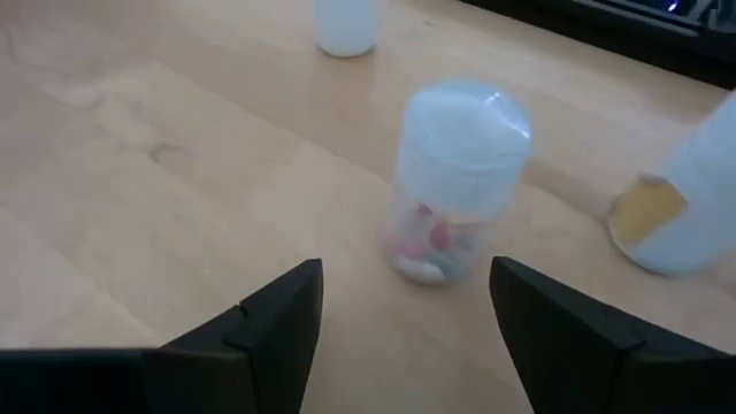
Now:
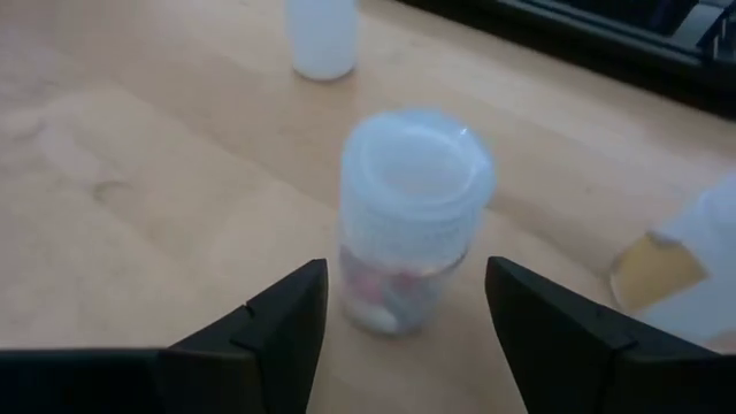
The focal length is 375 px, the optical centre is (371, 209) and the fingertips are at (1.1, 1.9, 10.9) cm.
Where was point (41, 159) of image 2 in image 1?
[102, 127]
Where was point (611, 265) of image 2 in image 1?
[607, 210]
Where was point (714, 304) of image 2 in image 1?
[695, 231]
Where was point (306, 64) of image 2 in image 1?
[331, 43]
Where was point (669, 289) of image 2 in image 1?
[658, 222]
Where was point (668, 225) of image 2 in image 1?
[656, 167]
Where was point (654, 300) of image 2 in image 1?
[646, 235]
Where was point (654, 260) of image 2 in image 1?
[645, 200]
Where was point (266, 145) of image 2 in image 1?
[298, 115]
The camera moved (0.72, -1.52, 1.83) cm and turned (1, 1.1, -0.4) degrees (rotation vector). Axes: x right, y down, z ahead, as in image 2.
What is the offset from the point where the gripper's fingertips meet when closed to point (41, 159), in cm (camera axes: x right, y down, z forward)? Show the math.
Same point in image 1: (102, 127)
Lens distortion: small
Without the rotation = (102, 127) rotated by (-1, -1.1, 0.4) degrees = (93, 131)
Shift in x = 93 − 41 = 52 px
Pixels from centre = 93 − 371 = -278 px
Depth = (focal length × move right − pixels from centre × move ahead) / shift = (375 × 0.72 − (-278) × 1.83) / 52 = (270 − (-508.74)) / 52 = 778.74 / 52 = 15.0 cm
Right of the camera ≈ -13.4 cm
Down from the camera ≈ -2.0 cm
Offset = (right, down, depth) − fingertips = (-13.4, -2.0, 15.0) − (1.1, 1.9, 10.9) = (-14.5, -3.9, 4.1) cm
If I closed now, would that point be between the fingertips? no
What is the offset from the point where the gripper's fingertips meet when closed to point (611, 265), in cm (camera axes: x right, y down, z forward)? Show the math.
Same point in image 1: (607, 210)
Lens distortion: small
Without the rotation = (607, 210) rotated by (-1, -1.1, 0.4) degrees = (597, 218)
Shift in y = 218 − 265 = -47 px
Pixels from centre = 218 − 209 = 9 px
Depth = (focal length × move down − pixels from centre × move ahead) / shift = (375 × (-1.52) − 9 × 1.83) / (-47) = (-570 − 16.47) / (-47) = -586.47 / (-47) = 12.5 cm
Right of the camera = (x − centre x) × depth / focal length = (611 − 371) × 12.5 / 375 = 8.0 cm
Down from the camera = (y − centre y) × depth / focal length = (265 − 209) × 12.5 / 375 = 1.9 cm
Offset = (right, down, depth) − fingertips = (8.0, 1.9, 12.5) − (1.1, 1.9, 10.9) = (6.9, 0.0, 1.6) cm
If I closed now, would that point be between the fingertips? no
